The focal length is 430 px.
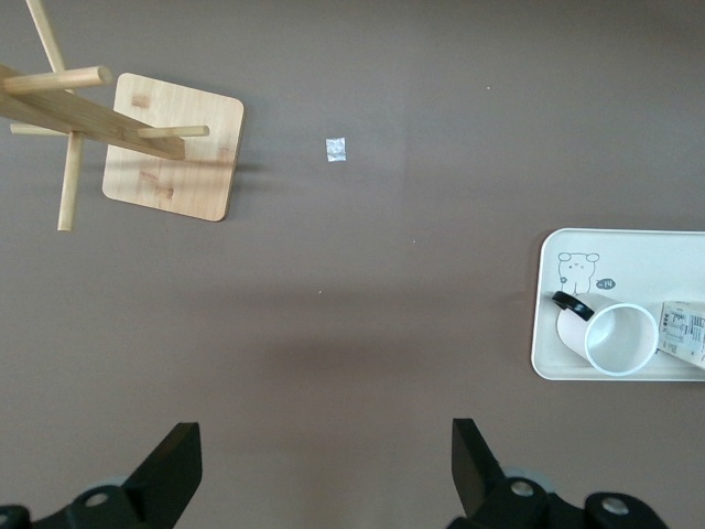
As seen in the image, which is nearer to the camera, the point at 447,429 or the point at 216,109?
the point at 216,109

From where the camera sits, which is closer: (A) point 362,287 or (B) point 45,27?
(B) point 45,27

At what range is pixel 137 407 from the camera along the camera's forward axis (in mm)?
606

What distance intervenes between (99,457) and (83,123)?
50.6 cm

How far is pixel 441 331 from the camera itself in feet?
1.99

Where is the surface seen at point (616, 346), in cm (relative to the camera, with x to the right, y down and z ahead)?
(35.6, 10.5, 57.9)

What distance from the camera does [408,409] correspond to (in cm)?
62.0

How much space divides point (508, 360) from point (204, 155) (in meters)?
0.51

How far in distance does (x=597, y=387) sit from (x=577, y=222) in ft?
0.81

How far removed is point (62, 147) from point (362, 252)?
41.7 cm

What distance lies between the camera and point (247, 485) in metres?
0.63

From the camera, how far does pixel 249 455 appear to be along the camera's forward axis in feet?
2.04

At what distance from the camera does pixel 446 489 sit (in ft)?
2.10

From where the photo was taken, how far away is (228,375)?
0.60 metres

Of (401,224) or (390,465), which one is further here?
(390,465)

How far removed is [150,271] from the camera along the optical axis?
0.58 m

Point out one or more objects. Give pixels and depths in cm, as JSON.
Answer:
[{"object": "cup", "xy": [608, 334], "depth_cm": 60.0}, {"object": "tray", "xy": [567, 357], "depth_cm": 61.3}, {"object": "carton", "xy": [685, 332], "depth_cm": 56.6}, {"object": "small scrap", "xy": [336, 149], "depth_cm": 56.4}]

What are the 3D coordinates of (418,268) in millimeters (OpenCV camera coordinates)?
(86, -1, 591)
